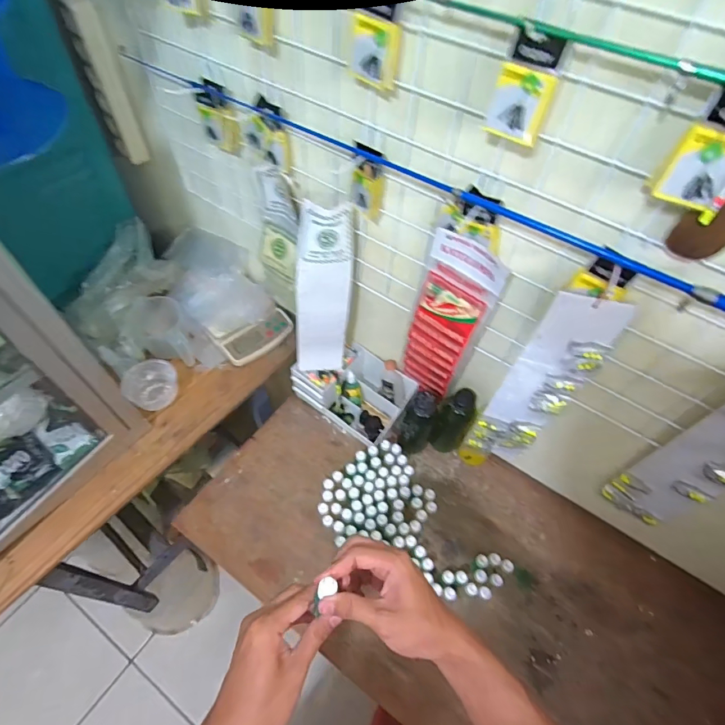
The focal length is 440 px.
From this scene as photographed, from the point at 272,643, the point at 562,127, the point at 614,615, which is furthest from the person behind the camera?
the point at 614,615

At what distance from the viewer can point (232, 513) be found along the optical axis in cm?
82.0

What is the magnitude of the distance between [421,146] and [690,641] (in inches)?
35.64

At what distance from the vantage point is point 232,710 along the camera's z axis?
36.9 centimetres

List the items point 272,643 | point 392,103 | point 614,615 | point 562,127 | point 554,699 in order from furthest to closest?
point 614,615, point 554,699, point 392,103, point 562,127, point 272,643

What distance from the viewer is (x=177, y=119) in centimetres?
77.2

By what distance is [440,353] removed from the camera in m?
0.750

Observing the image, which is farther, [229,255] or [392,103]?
[229,255]

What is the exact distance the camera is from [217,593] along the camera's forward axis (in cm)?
137.8

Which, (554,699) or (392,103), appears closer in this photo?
(392,103)

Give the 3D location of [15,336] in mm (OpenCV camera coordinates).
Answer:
(-427, -32, 537)

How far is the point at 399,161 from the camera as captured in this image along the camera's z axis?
581mm

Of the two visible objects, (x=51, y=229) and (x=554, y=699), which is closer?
(x=554, y=699)

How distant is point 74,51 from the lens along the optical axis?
71.7cm

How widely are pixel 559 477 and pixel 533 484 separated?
52 millimetres

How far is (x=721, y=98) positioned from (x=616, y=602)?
0.778 m

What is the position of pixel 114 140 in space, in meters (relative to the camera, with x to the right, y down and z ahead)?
(-0.491, -0.439, 0.863)

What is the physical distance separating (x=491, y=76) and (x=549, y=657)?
0.850 meters

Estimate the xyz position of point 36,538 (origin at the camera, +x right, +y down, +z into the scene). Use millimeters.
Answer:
(-532, 288, 713)

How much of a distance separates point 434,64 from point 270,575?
2.603 ft

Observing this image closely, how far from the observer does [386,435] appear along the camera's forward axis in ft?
2.925

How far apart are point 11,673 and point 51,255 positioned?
4.142 feet

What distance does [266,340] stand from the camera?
92.3 centimetres
